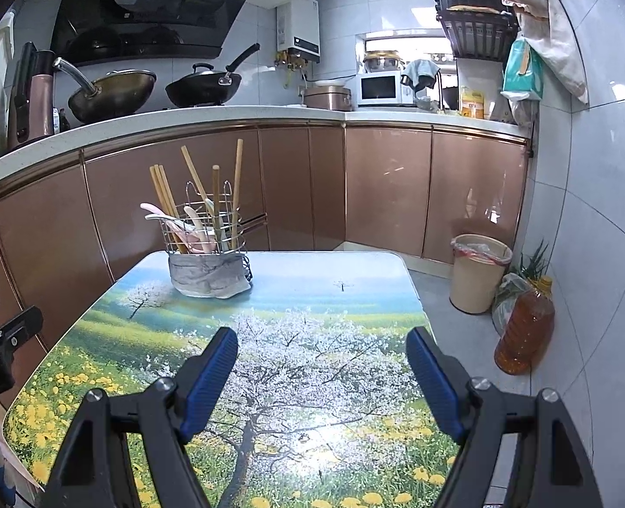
Between the spot at pixel <157, 283> and the spot at pixel <472, 56>, the one more in the foreground is the spot at pixel <157, 283>.
Measured in 3D, the distance from the spot at pixel <298, 345> to the spot at pixel <425, 357> is 24 centimetres.
The direct distance between the spot at pixel <472, 56> and the spot at pixel <328, 316> works out to 167 centimetres.
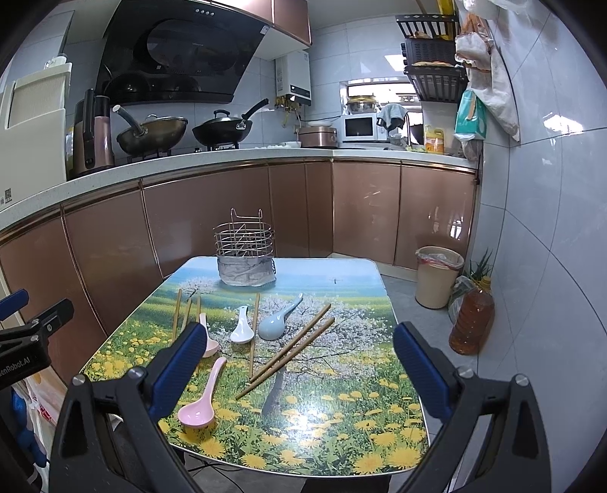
Between the spot at pixel <344, 172> and the spot at pixel <469, 406>, the one more in the foreground is the spot at pixel <469, 406>.
Measured in 3D, the distance from the spot at pixel <229, 188> to the spot at pixel <344, 172> is 79 centimetres.
The direct distance between the spot at pixel <324, 125> and the spot at pixel <264, 442> works out to 186 centimetres.
